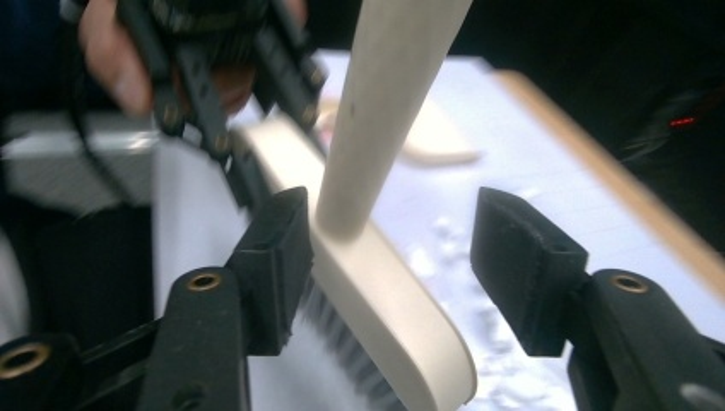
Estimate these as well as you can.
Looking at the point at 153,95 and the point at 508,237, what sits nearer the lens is the point at 508,237.
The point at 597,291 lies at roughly 6.5 cm from the camera.
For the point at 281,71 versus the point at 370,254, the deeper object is the point at 281,71.
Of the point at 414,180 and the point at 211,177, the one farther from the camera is the point at 414,180.
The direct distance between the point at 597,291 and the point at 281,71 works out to 16.2 cm.
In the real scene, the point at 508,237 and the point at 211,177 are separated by 28.5 cm, point to point.
